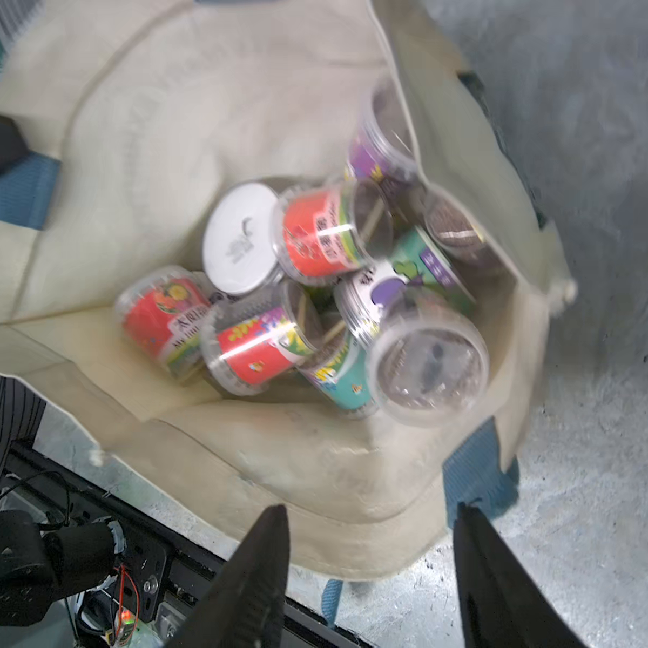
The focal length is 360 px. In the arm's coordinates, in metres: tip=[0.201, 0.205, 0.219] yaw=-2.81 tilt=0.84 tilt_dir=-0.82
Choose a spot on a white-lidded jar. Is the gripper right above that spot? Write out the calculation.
White-lidded jar: pixel (240, 237)
Going straight down, the gripper lands at: (442, 490)
Offset right in the picture ≈ -0.147 m
Offset up in the picture ≈ 0.155 m
Picture right, in the arm's axes = (cos(yaw), sin(yaw)) = (cos(-2.81), sin(-2.81)) = (-0.946, -0.326)
Picture up, in the arm's axes = (-sin(yaw), cos(yaw)) = (0.326, -0.946)
Move = offset right × picture right + offset up × picture up = -0.147 × (-0.946, -0.326) + 0.155 × (0.326, -0.946) = (0.190, -0.099) m
Target = tip + move = (0.201, 0.205) + (0.190, -0.099) = (0.391, 0.106) m
Length of the move = √(0.190² + (-0.099)²) = 0.214 m
Lined up (within 0.02 m)? 0.214 ≥ 0.02, so no
